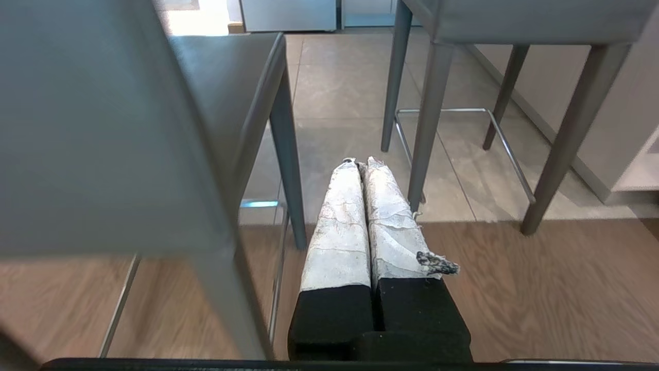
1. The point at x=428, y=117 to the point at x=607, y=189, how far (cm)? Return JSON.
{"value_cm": 66.0}
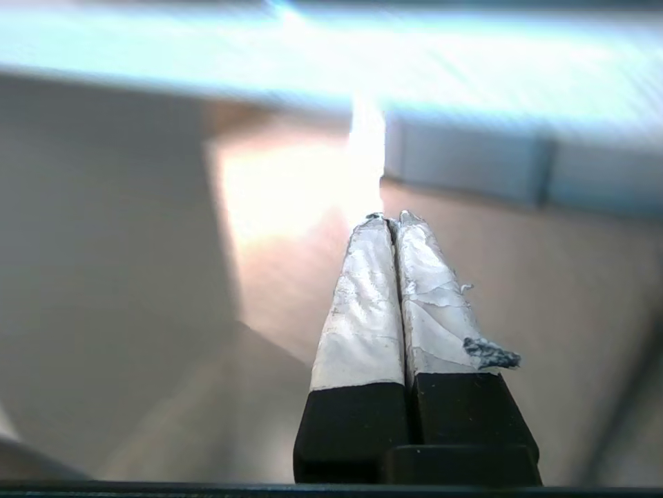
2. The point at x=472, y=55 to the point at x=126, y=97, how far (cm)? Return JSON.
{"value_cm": 77.7}
